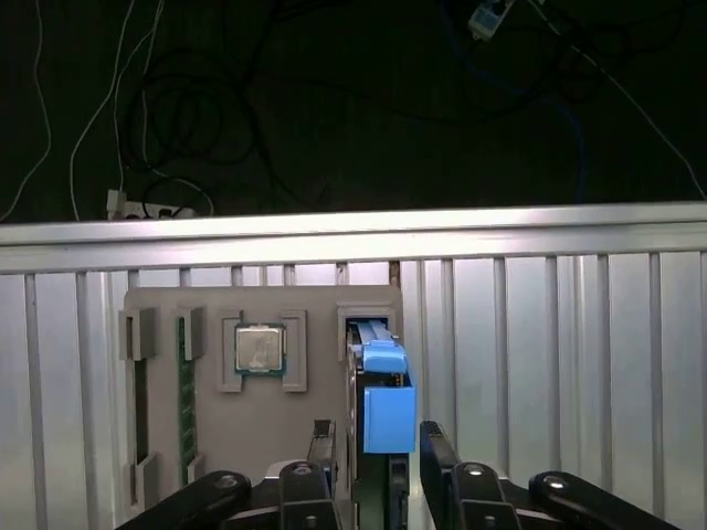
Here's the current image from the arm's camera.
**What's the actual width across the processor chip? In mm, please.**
About 34 mm

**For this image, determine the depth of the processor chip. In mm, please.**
About 311 mm

